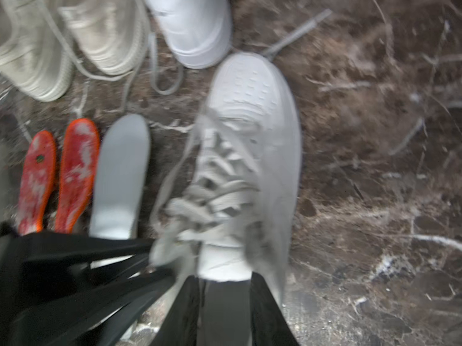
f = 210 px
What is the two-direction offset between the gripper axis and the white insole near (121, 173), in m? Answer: Go 0.134 m to the left and 0.040 m down.
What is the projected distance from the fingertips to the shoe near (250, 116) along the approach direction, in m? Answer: 0.123 m ahead.
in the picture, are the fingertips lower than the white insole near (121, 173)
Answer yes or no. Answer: Yes.
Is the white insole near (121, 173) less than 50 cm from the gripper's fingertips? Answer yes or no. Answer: yes
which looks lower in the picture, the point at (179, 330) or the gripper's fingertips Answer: In the picture, the point at (179, 330) appears lower than the gripper's fingertips.
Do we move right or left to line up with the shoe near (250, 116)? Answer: Right!
